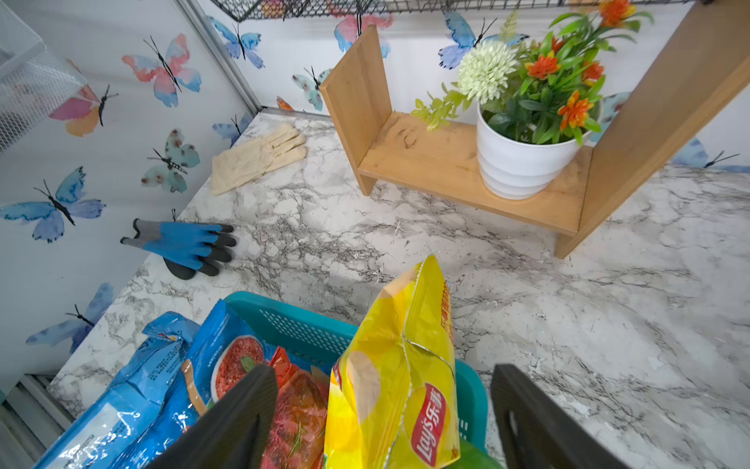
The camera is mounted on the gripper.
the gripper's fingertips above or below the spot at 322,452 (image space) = above
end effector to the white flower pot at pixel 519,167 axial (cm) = 25
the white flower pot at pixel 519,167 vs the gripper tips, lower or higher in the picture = higher
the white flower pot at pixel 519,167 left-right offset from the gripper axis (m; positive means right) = 0.16
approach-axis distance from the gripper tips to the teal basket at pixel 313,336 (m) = 0.20
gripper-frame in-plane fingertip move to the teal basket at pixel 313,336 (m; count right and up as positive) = (-0.09, -0.19)
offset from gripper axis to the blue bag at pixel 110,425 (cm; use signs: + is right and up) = (-23, -15)
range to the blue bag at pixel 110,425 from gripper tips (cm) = 29
